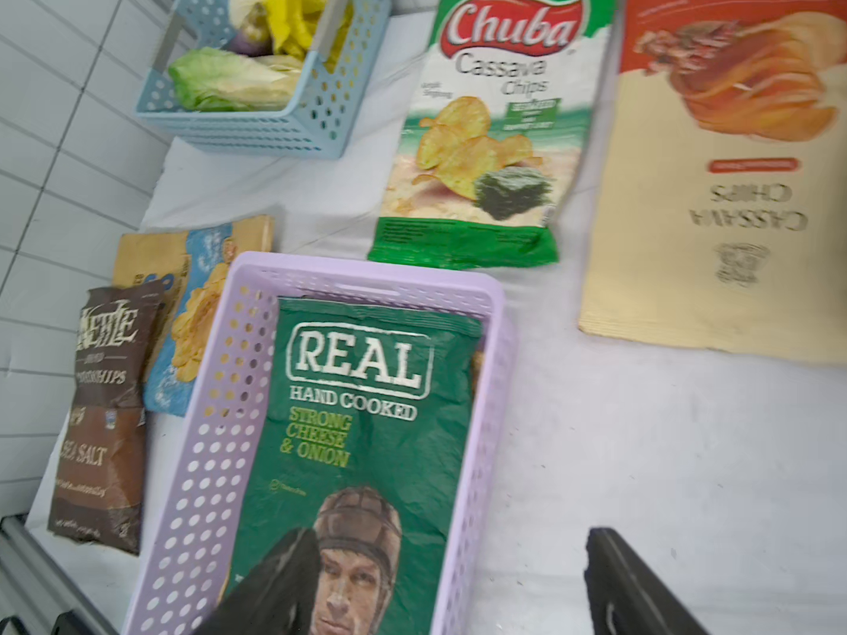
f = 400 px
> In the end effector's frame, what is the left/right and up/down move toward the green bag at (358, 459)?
Aligning the claw with the green bag at (358, 459) in the gripper frame takes 2.9 inches to the left and 5.5 inches down.
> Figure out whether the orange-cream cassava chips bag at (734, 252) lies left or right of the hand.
Relative to the gripper, the orange-cream cassava chips bag at (734, 252) is on the right.
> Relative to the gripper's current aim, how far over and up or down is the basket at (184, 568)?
Relative to where the gripper currently aims, the basket at (184, 568) lies 9.0 inches to the left and 9.4 inches down.
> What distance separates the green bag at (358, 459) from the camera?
The camera sees the green bag at (358, 459) at a depth of 12.3 inches.
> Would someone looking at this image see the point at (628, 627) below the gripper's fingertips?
Yes.
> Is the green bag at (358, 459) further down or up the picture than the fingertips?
The green bag at (358, 459) is further up in the picture.
